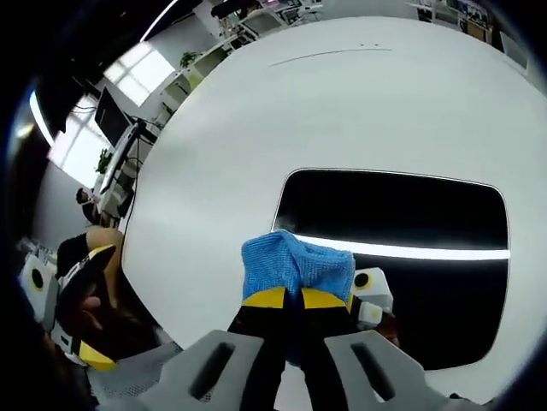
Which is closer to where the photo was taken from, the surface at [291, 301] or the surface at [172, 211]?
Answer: the surface at [291, 301]
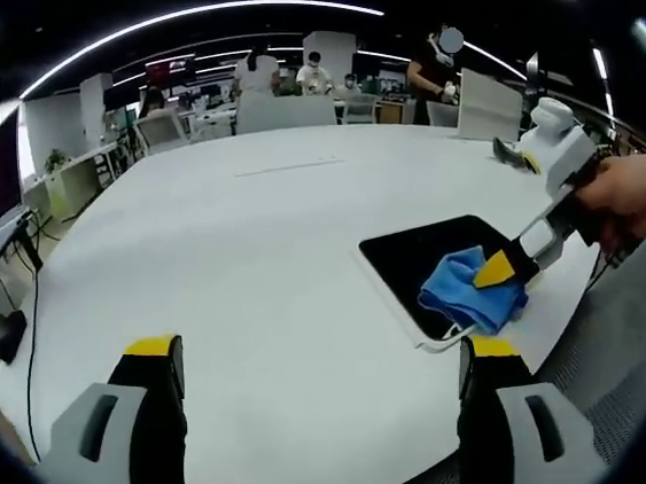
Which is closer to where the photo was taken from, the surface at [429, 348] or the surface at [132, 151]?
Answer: the surface at [429, 348]
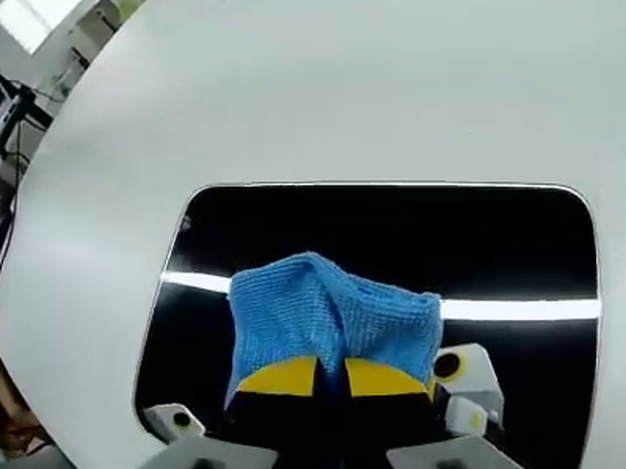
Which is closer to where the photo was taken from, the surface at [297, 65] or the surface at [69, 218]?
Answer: the surface at [297, 65]
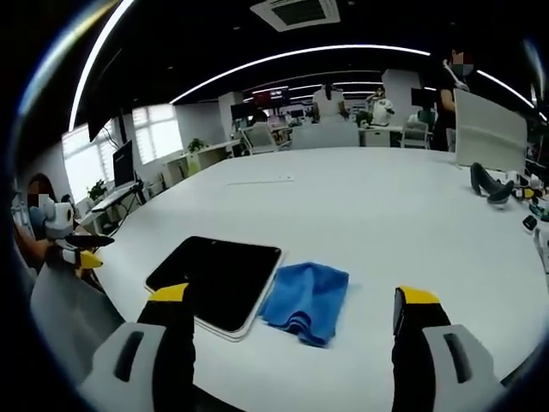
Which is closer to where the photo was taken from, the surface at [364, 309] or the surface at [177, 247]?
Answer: the surface at [364, 309]
